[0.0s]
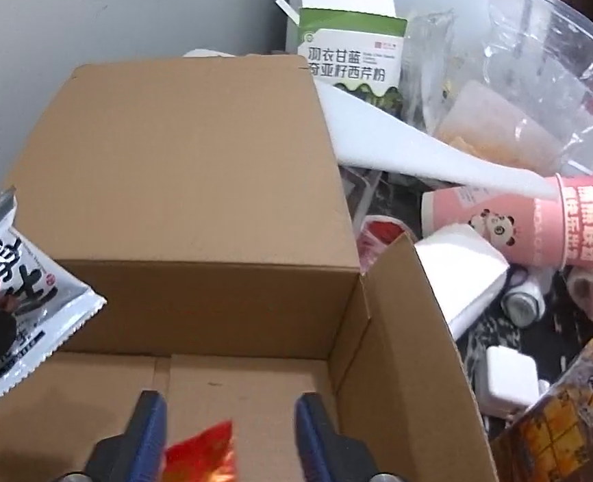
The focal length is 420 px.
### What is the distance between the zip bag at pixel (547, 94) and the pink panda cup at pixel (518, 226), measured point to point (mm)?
155

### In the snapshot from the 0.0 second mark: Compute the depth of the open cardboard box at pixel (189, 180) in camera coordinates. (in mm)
257

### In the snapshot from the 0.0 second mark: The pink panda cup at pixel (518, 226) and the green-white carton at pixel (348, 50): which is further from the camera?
green-white carton

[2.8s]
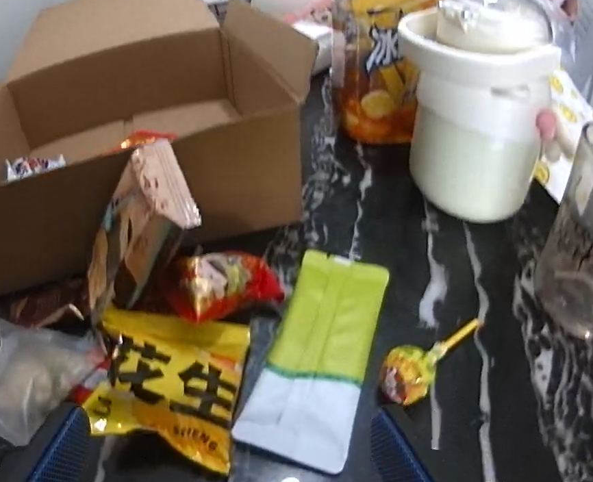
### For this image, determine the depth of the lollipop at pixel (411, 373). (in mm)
181

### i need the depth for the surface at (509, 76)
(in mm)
202

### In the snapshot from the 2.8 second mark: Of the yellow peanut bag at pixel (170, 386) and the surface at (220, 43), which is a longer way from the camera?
surface at (220, 43)

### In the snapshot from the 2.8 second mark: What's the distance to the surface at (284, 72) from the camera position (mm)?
263

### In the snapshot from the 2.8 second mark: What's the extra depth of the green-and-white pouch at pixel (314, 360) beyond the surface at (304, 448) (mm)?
32

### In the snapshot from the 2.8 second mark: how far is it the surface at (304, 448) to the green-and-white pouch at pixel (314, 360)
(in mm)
45

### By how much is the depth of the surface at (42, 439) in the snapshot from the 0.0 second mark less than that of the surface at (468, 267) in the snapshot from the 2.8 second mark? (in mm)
62

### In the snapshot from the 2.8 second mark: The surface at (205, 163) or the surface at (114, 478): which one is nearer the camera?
surface at (114, 478)

